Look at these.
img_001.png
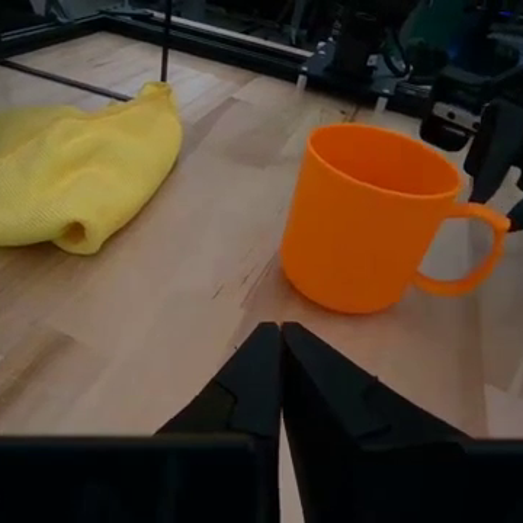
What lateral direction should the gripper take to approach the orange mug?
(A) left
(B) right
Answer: (B)
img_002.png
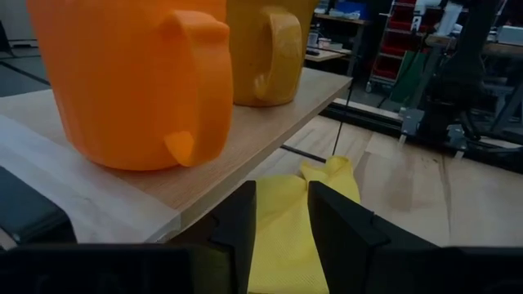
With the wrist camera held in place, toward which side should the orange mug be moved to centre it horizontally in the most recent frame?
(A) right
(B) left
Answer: (A)
